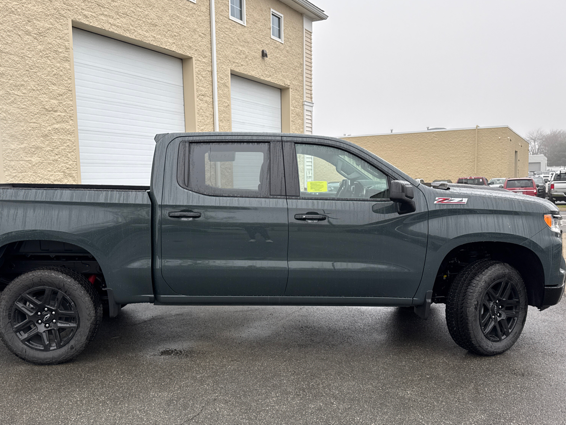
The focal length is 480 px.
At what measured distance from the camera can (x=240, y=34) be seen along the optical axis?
1387 centimetres

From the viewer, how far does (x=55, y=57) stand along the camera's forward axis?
29.2 ft

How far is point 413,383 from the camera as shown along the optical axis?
3782 millimetres

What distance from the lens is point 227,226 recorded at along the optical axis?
4.06m

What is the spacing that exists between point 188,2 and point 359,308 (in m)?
9.35

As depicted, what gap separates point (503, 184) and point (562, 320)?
2312cm

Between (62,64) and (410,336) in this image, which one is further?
(62,64)

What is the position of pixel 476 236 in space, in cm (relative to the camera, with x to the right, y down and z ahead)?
(166, 21, 418)

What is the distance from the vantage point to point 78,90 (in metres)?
9.68

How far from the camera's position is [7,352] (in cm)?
442

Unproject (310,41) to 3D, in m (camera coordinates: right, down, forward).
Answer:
(0.96, -6.06, 17.33)

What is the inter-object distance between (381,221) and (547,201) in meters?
1.71

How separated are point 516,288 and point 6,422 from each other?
4.17 meters

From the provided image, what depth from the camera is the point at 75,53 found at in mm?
9589

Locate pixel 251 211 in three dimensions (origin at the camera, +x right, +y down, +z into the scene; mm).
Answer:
(-270, -8, 4086)

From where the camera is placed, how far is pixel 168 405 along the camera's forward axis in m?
3.38

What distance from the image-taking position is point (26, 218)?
12.9 feet

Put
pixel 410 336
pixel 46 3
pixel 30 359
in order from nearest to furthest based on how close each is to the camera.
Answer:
1. pixel 30 359
2. pixel 410 336
3. pixel 46 3

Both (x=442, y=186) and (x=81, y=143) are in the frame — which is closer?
(x=442, y=186)

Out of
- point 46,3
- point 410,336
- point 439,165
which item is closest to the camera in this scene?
point 410,336

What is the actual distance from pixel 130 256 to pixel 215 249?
28.8 inches

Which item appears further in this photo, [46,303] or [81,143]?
[81,143]

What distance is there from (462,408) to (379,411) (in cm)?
59
